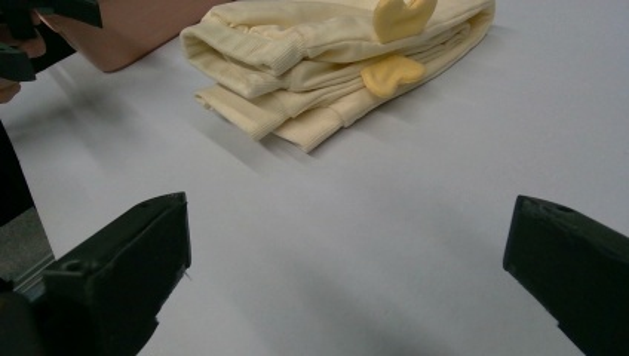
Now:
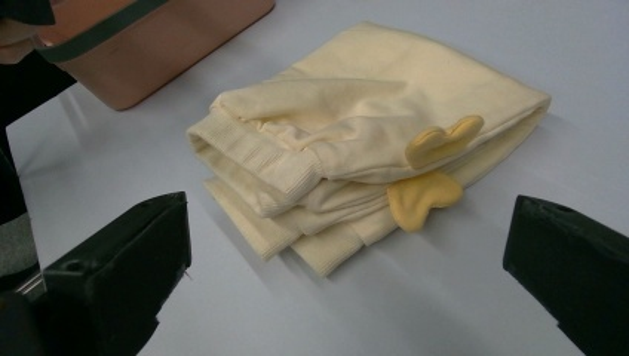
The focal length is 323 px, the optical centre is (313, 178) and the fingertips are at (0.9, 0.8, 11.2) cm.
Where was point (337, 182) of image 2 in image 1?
[316, 62]
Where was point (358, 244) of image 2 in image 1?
[337, 120]
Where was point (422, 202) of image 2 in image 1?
[391, 77]
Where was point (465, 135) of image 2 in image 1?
[421, 10]
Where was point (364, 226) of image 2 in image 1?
[342, 104]
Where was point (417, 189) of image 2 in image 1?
[387, 68]
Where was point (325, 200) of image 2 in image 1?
[307, 79]
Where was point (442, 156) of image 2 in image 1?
[405, 34]
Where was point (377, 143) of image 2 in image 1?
[349, 24]
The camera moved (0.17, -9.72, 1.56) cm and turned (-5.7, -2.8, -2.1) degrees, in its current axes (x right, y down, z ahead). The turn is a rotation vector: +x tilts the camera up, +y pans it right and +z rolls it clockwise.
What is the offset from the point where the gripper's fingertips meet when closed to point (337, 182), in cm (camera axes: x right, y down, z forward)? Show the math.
Match in image 1: (316, 62)
Lens distortion: small
Without the rotation = (316, 62) rotated by (5.7, 2.8, 2.1) degrees = (337, 24)
Shift in y = 24 − 182 = -158 px
Pixels from centre = 24 − 178 = -154 px
Depth = (focal length × move down − pixels from centre × move ahead) ÷ shift = (323 × (-9.72) − (-154) × 1.56) ÷ (-158) = (-3139.56 − (-240.24)) ÷ (-158) = -2899.32 ÷ (-158) = 18.4 cm
Right of the camera = (x − centre x) × depth ÷ focal length = (337 − 313) × 18.4 ÷ 323 = 1.4 cm
Down from the camera = (y − centre y) × depth ÷ focal length = (182 − 178) × 18.4 ÷ 323 = 0.2 cm
Offset = (right, down, depth) − fingertips = (1.4, 0.2, 18.4) − (0.9, 0.8, 11.2) = (0.5, -0.6, 7.2) cm
Between the fingers? no
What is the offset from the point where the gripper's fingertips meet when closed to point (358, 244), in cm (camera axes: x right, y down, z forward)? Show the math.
Match in image 1: (337, 120)
Lens distortion: small
Without the rotation = (337, 120) rotated by (5.7, 2.8, 2.1) degrees = (356, 87)
Shift in y = 87 − 244 = -157 px
Pixels from centre = 87 − 178 = -91 px
Depth = (focal length × move down − pixels from centre × move ahead) ÷ shift = (323 × (-9.72) − (-91) × 1.56) ÷ (-157) = (-3139.56 − (-141.96)) ÷ (-157) = -2997.6 ÷ (-157) = 19.1 cm
Right of the camera = (x − centre x) × depth ÷ focal length = (358 − 313) × 19.1 ÷ 323 = 2.7 cm
Down from the camera = (y − centre y) × depth ÷ focal length = (244 − 178) × 19.1 ÷ 323 = 3.9 cm
Offset = (right, down, depth) − fingertips = (2.7, 3.9, 19.1) − (0.9, 0.8, 11.2) = (1.8, 3.1, 7.9) cm
Between the fingers? no
